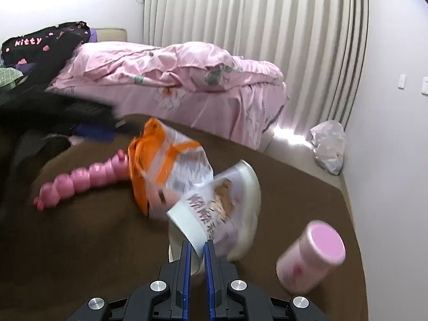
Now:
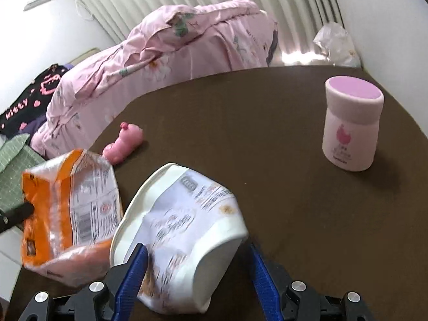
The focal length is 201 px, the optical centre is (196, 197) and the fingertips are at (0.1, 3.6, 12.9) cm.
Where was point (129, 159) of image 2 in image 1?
[111, 190]
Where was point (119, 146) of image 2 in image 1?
[108, 172]
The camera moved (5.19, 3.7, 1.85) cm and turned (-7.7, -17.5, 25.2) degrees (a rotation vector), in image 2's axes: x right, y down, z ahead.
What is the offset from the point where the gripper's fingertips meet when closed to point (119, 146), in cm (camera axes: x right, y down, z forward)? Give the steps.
Same point in image 1: (108, 172)
Lens distortion: small
Without the rotation = (108, 172) rotated by (7.7, 17.5, -25.2) degrees = (164, 173)
Parallax in x = 164 − 119 = 45 px
Pixels from centre = 164 − 196 = -32 px
Depth = (focal length × move right − pixels from centre × move ahead) ÷ parallax = (201 × 5.19 − (-32) × 1.85) ÷ 45 = (1043.19 − (-59.2)) ÷ 45 = 1102.39 ÷ 45 = 24.5 cm
Right of the camera ≈ -10.1 cm
Down from the camera ≈ -6.6 cm
Offset = (right, down, depth) − fingertips = (-10.1, -6.6, 24.5) − (0.1, 3.6, 12.9) = (-10.2, -10.2, 11.6) cm
Between the fingers? no
